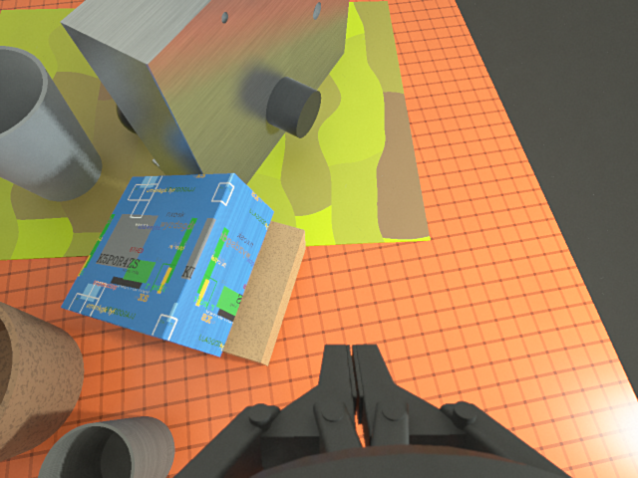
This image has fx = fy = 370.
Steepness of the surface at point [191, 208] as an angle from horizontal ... 27°
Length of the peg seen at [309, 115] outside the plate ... 0.03 m
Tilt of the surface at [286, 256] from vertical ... 90°
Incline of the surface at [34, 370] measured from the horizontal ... 86°
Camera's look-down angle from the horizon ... 68°
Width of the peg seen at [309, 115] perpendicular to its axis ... 0.04 m
